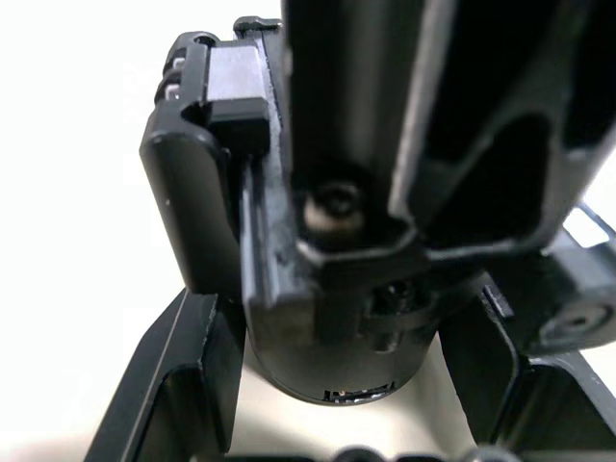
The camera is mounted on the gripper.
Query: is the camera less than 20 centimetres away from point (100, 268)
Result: Yes
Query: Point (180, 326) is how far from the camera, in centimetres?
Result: About 6.3 centimetres.
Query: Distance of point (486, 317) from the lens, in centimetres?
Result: That's 6.4 centimetres.
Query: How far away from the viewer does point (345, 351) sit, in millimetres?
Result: Its depth is about 69 millimetres.
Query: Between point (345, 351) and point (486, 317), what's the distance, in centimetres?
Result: Around 2.6 centimetres, point to point.
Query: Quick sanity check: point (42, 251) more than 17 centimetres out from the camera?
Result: No
